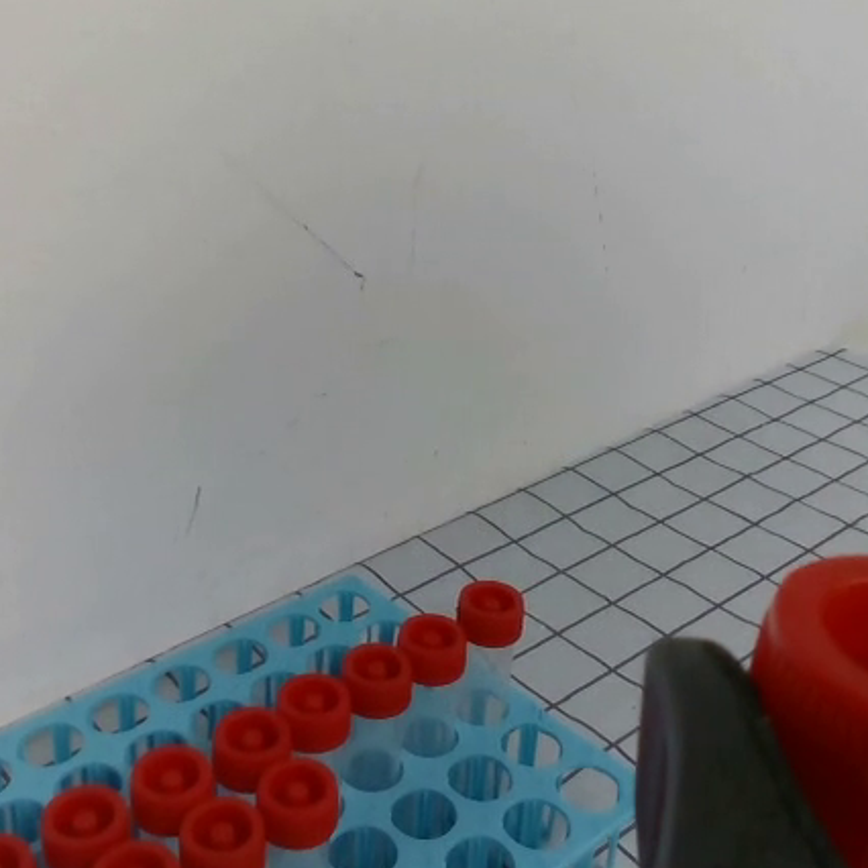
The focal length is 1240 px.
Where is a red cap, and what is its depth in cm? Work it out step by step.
Pixel: (225, 838)
Opposite edges: (180, 845), (265, 845)
Apparent span = 265 - 180 = 85 px
Real span ~ 2.8 cm
Distance from the camera = focal length * real span / apparent span = 1240 * 2.8 / 85 = 40.8 cm
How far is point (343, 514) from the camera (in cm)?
72.6
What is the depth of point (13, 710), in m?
0.626
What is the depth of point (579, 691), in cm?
65.5
